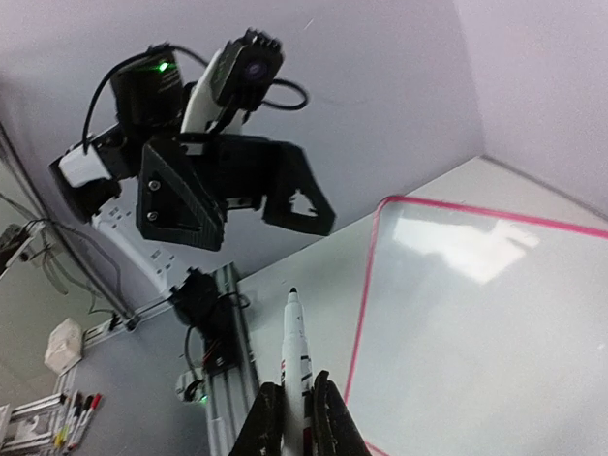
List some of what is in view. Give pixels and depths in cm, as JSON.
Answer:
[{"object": "white marker", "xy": [295, 352], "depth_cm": 10.0}]

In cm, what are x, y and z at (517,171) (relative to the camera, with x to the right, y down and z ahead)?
(52.8, -13.8, 70.2)

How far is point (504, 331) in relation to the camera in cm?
23.5

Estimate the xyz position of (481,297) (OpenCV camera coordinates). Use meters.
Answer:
(0.151, 0.059, 0.251)

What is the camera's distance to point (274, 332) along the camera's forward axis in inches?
23.36

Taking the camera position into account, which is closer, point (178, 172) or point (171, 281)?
point (178, 172)

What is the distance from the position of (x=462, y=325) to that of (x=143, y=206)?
0.270 m

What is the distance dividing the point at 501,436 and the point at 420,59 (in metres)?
0.730

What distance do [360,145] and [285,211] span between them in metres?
0.529

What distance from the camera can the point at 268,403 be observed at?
0.075m

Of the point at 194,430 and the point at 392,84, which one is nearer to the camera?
the point at 194,430

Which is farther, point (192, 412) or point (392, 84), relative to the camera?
point (392, 84)

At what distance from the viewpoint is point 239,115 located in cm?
22.6

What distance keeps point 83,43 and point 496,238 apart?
72.3cm

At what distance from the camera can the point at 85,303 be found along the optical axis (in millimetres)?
771

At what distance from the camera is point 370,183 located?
780 millimetres

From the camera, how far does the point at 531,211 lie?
0.572 meters

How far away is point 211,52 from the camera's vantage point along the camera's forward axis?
0.560m
